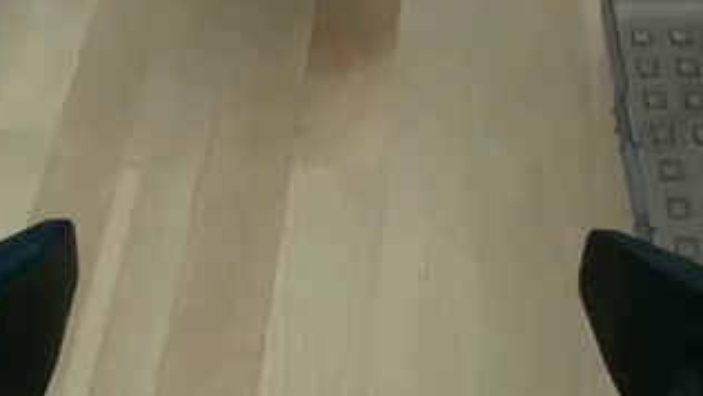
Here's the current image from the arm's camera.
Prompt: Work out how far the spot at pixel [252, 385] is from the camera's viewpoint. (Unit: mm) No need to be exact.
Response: 321 mm

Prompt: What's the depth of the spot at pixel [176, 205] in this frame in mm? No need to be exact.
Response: 362 mm

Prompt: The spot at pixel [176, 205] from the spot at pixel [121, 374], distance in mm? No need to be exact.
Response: 86 mm

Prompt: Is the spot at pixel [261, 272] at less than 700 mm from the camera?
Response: yes

